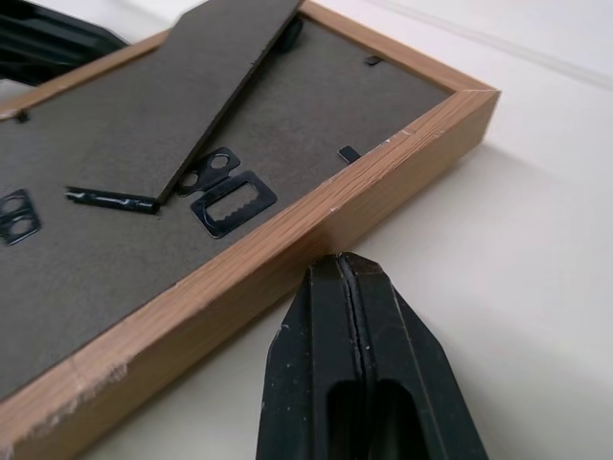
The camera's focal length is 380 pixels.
**Question:** I'd like the distance from the camera to the spot at pixel (308, 196).
**Answer:** 0.095m

**Question:** How far is the spot at pixel (427, 30) from where the picture was taken?
**Answer:** 0.182m

**Question:** For this image, determine the depth of the spot at pixel (383, 61).
**Answer:** 0.135m

**Question:** How far is the spot at pixel (74, 129) from the spot at pixel (436, 287)?
**Answer:** 0.136m

**Question:** What's the camera's distance to the spot at pixel (161, 130)?
**Answer:** 0.124m

**Question:** Depth to the spot at pixel (74, 129), please.
**Answer:** 0.139m

**Question:** Depth to the spot at pixel (361, 156), please.
**Answer:** 0.109m

**Question:** The spot at pixel (436, 287) — depth?
**Answer:** 0.104m

